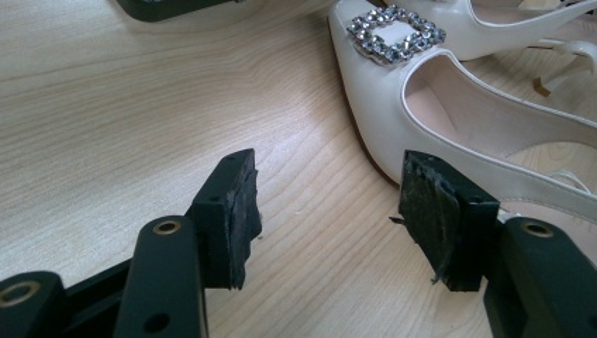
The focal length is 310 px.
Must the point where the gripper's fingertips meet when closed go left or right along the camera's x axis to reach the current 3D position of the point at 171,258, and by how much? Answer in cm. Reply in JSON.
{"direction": "left", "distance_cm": 3.5}

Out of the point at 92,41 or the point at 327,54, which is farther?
the point at 327,54

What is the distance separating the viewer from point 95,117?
0.138 metres

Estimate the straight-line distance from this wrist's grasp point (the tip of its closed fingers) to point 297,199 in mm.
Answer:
51

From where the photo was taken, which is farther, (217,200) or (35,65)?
(35,65)

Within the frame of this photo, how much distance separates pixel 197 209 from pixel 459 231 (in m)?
0.062

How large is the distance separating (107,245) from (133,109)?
0.064m

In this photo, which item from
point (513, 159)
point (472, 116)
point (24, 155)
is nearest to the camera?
point (24, 155)

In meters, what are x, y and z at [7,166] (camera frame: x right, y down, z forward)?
(-0.115, -0.001, 0.120)

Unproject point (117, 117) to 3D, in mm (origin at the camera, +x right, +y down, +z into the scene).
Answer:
(-85, -24, 142)

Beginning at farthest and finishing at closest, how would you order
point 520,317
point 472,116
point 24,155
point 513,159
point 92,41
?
point 513,159, point 472,116, point 92,41, point 24,155, point 520,317

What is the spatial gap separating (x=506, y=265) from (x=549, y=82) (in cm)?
34.3

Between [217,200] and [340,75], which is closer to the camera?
[217,200]

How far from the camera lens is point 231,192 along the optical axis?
76mm

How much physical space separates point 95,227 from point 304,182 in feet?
0.318

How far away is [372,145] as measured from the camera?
0.176m

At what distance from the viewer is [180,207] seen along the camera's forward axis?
13.7cm

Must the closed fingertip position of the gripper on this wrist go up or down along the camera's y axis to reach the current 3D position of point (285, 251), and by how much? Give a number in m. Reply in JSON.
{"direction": "down", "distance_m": 0.038}

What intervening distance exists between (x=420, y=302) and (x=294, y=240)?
77 millimetres

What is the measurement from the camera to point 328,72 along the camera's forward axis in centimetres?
20.3

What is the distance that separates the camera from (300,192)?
162 mm

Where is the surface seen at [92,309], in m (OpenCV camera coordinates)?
(-0.041, 0.028, 0.061)

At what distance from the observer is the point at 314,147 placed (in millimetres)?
176

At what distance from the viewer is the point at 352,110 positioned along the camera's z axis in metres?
0.185

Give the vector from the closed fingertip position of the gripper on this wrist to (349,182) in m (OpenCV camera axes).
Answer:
(0.019, 0.006, 0.064)

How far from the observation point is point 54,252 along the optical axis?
0.115 m

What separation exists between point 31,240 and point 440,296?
192 mm
